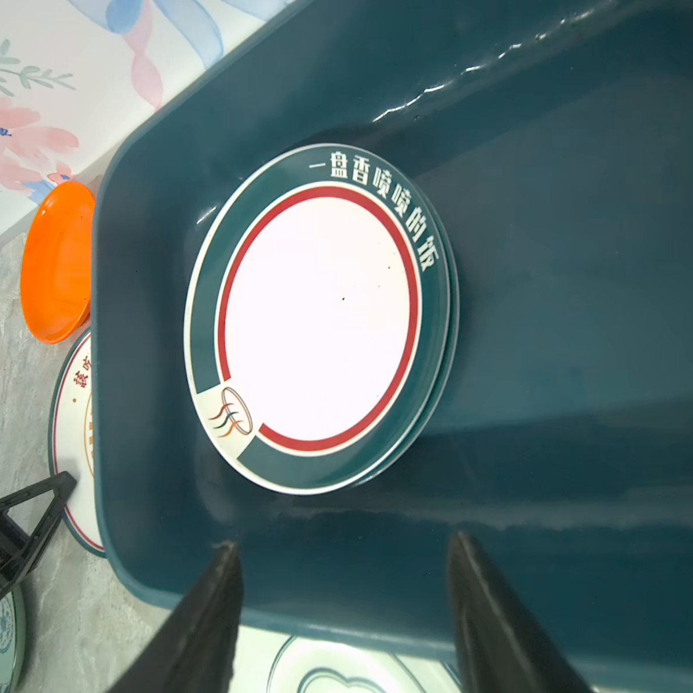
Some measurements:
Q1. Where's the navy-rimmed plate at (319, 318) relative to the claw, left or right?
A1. Left

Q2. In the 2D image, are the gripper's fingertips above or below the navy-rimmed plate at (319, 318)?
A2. Below

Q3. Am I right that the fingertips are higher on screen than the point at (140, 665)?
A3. Yes

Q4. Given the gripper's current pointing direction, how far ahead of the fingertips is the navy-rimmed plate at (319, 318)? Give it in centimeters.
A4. 14.2 centimeters

